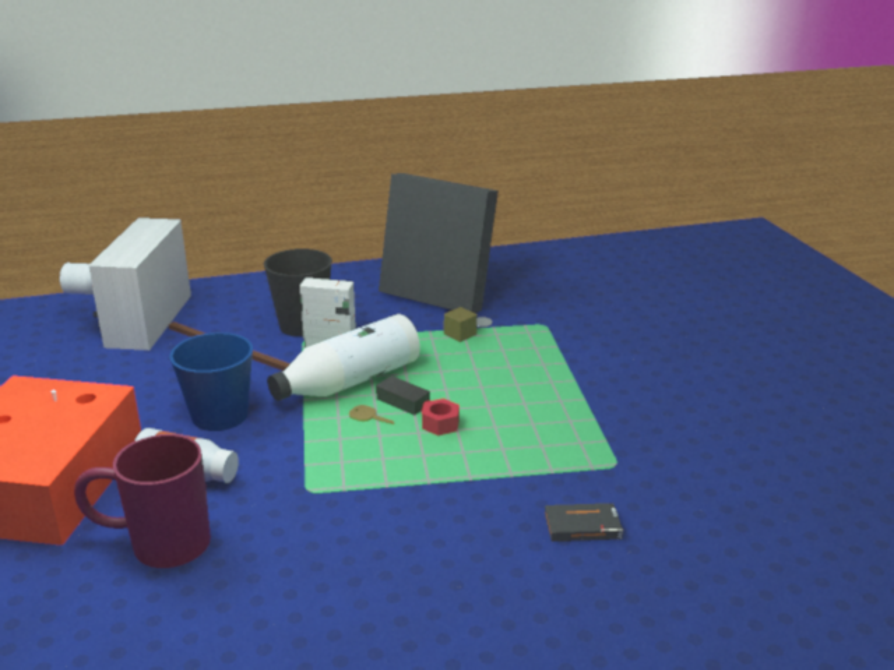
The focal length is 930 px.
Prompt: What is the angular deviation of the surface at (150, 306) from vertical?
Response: 0°.

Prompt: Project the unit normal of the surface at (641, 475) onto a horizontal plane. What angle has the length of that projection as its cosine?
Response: 90°.

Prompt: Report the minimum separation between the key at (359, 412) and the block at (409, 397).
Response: 1.8 centimetres.

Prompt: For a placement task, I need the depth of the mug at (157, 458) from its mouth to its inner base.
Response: 9.0 centimetres.

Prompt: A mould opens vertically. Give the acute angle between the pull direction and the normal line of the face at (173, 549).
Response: 88°.

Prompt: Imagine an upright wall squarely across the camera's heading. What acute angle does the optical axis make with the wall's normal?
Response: 28°.

